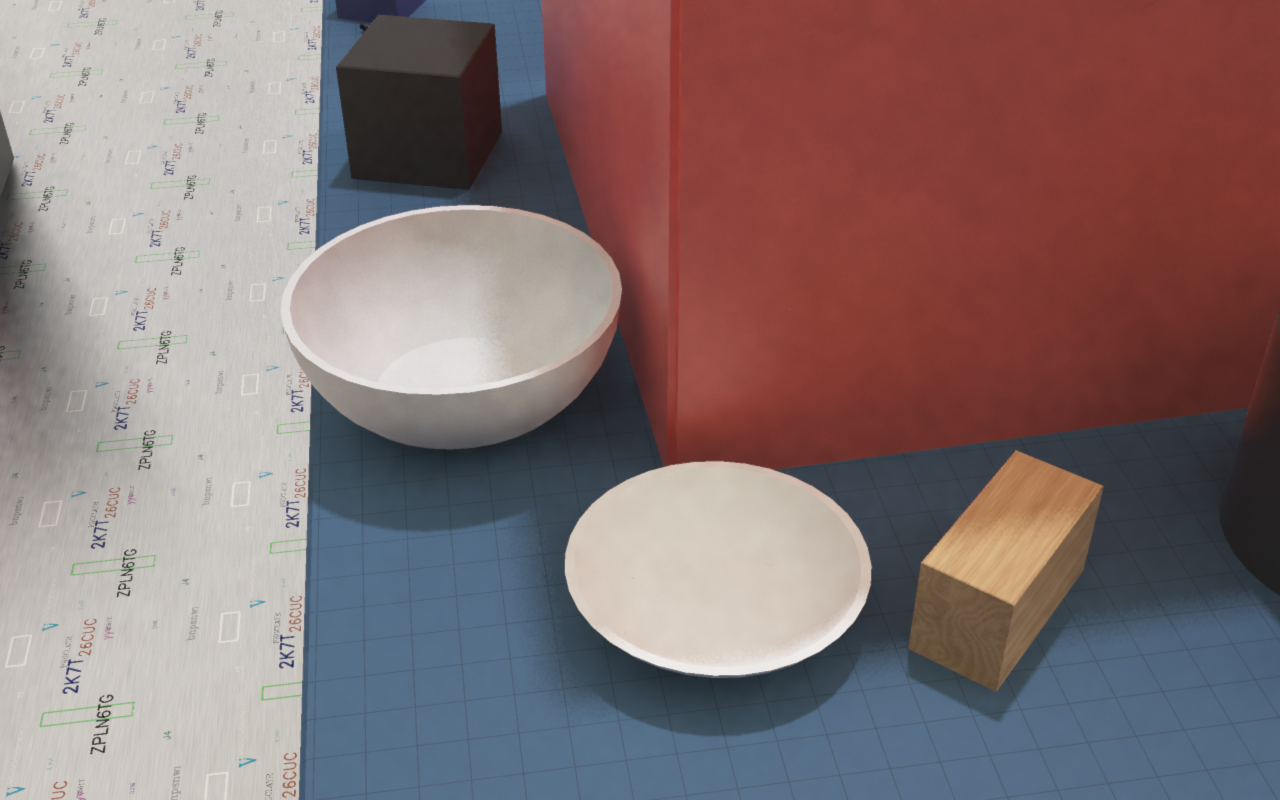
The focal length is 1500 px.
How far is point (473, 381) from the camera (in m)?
0.54
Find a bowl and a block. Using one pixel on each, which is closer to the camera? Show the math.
Bowl: pixel (718, 569), depth: about 46.5 cm
Block: pixel (421, 101), depth: about 63.7 cm
Depths: 46.5 < 63.7
Closer to the camera: bowl
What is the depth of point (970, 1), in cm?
41.6
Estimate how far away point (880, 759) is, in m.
0.41
